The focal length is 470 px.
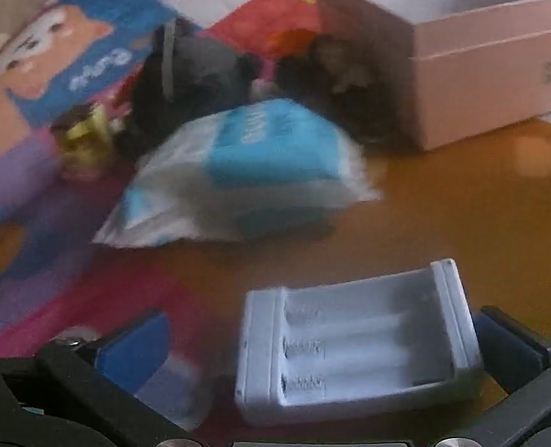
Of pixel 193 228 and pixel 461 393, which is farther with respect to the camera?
pixel 193 228

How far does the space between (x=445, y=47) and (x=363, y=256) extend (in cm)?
10.4

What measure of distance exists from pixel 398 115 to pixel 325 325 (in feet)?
0.454

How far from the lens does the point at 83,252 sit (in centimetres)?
25.0

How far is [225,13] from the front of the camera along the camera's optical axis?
1.444 feet

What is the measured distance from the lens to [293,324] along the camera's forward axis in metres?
0.144

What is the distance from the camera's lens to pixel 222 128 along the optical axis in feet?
0.698

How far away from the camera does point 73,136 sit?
301 millimetres

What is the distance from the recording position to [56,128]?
0.986 ft

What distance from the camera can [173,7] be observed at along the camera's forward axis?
0.453 m

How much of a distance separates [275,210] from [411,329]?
83mm

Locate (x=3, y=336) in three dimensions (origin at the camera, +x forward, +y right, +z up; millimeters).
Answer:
(212, -141, -59)

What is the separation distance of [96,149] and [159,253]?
0.388 ft

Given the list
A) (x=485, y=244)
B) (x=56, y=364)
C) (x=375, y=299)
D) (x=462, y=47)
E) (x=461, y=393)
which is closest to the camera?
(x=56, y=364)

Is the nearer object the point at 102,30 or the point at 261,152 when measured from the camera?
the point at 261,152

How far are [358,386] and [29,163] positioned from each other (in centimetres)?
32.3

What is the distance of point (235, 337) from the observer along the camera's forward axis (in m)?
0.178

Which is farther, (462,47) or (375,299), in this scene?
(462,47)

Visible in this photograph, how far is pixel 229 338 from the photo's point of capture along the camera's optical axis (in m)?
0.178

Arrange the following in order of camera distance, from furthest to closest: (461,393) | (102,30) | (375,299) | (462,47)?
(102,30), (462,47), (375,299), (461,393)

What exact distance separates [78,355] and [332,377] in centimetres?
7.0

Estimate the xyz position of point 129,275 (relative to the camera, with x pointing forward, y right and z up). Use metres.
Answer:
(0.224, -0.071, -0.026)

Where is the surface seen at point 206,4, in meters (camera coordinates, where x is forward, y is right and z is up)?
(0.449, -0.075, 0.223)
